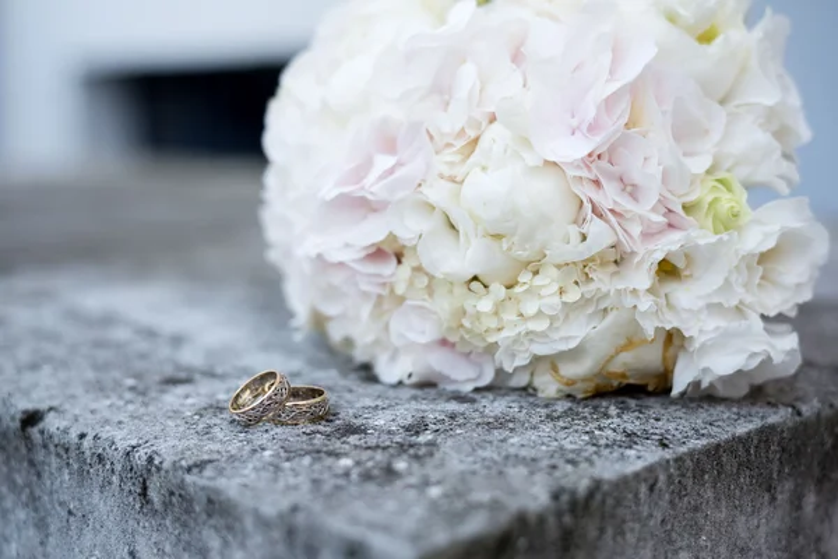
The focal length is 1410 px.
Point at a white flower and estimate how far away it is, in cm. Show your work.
Location: (764, 115)
Edges: (760, 185), (770, 14)
Size in the image = √((770 - 760)² + (185 - 14)²) = 171 px
True size ≈ 6.2 cm
Distance = focal length × true size / size in the image = 1410 × 6.2 / 171 = 51.1 cm
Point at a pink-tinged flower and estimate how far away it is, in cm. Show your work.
Location: (577, 84)
Edges: (538, 151), (616, 18)
Size in the image = √((616 - 538)² + (151 - 18)²) = 154 px
True size ≈ 5.3 cm
Distance = focal length × true size / size in the image = 1410 × 5.3 / 154 = 48.5 cm
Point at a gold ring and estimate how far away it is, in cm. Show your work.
Location: (260, 397)
Edges: (233, 415), (287, 379)
Size in the image = √((287 - 233)² + (415 - 379)²) = 65 px
True size ≈ 2.3 cm
Distance = focal length × true size / size in the image = 1410 × 2.3 / 65 = 49.9 cm
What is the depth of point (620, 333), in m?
0.50
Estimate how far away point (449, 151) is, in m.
0.51
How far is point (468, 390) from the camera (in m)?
0.53
